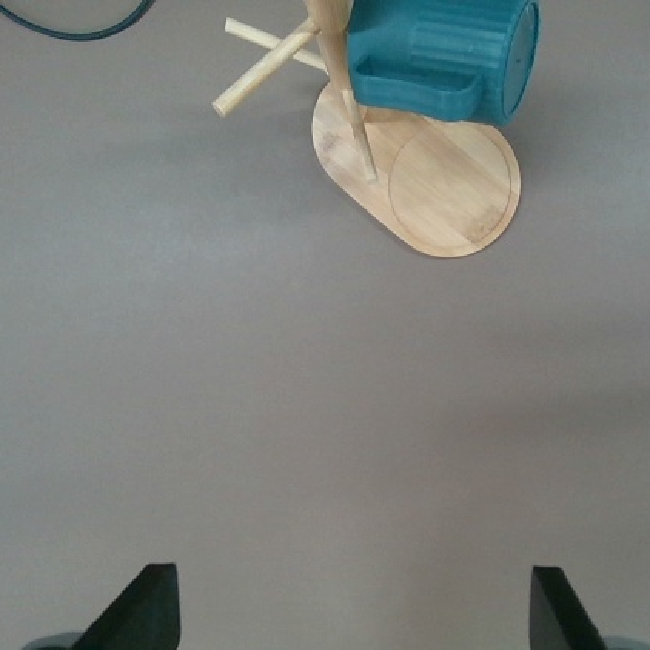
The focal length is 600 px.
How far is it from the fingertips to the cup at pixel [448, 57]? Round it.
About 0.30 m straight-line.

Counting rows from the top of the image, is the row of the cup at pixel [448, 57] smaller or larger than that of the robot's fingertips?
The row number is smaller for the cup at pixel [448, 57].

